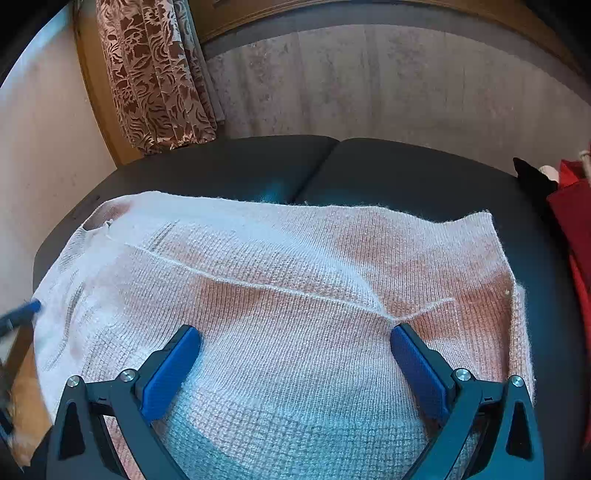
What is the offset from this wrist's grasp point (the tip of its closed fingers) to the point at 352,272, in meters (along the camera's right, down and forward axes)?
(0.033, -0.027, 0.005)

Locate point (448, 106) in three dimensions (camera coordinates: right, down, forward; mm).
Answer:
(320, -317, 323)

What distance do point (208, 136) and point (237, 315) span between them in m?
0.534

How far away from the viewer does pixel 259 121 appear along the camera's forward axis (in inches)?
21.72

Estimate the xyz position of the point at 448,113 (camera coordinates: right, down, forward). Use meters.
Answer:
(0.324, -0.307, 0.333)

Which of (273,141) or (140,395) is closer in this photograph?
(140,395)

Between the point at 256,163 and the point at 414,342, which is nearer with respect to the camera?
the point at 414,342

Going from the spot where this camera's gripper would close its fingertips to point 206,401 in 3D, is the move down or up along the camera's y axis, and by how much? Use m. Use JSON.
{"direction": "down", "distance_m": 0.029}

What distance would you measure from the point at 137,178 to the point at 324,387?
58.3 cm

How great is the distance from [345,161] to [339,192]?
0.272 feet

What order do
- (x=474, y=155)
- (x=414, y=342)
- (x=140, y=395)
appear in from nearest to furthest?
(x=140, y=395) → (x=414, y=342) → (x=474, y=155)

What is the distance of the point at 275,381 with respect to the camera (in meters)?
0.094

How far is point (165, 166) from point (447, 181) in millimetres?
546

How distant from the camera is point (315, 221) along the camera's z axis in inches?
6.62

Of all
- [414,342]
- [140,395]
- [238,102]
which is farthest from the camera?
[238,102]

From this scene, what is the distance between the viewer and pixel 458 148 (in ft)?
1.226

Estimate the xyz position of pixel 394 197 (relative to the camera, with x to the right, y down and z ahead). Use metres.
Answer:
(0.104, -0.063, 0.222)

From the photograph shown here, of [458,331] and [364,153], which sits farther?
[364,153]

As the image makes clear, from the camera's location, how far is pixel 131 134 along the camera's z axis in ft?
1.761

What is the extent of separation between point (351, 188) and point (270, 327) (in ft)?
0.615

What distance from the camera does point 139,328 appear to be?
0.113 m

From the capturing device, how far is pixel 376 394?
85 mm

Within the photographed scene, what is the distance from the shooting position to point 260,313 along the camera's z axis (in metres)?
0.117

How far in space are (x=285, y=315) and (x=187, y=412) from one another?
0.069 metres

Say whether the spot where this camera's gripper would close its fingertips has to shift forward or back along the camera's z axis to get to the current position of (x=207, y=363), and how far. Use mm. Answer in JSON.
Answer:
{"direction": "back", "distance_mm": 29}

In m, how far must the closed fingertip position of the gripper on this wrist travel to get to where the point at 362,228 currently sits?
0.078

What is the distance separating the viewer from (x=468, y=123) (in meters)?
0.324
